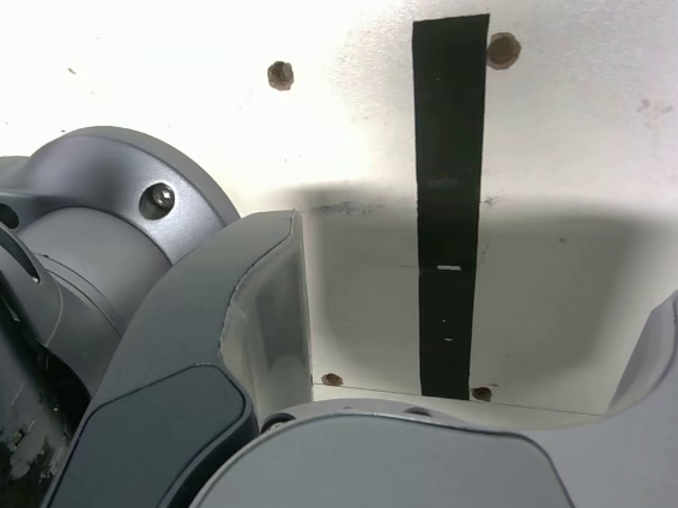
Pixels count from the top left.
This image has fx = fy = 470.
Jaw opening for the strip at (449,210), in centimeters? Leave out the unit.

2.0

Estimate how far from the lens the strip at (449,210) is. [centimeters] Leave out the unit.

15.5

